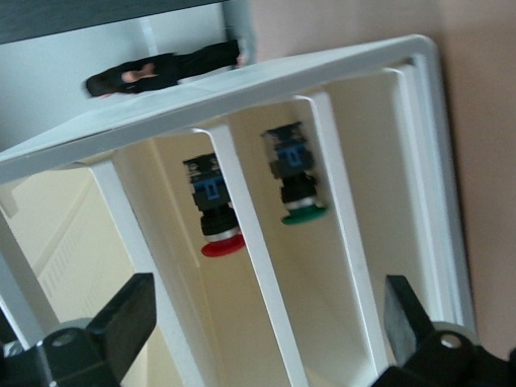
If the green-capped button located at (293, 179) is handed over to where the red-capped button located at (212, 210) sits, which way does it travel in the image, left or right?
left
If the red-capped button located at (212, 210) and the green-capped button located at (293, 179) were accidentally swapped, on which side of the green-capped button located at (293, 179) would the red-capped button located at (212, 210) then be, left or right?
right
